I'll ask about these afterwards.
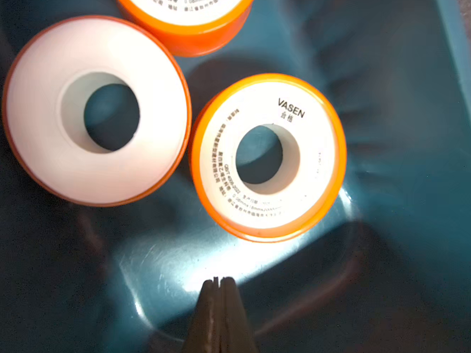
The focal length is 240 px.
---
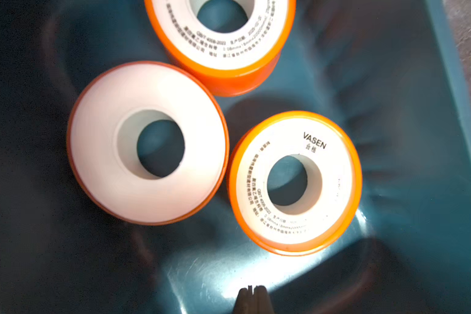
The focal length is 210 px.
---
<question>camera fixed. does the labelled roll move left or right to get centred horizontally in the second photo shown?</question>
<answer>right</answer>
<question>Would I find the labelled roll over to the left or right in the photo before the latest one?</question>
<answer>left</answer>
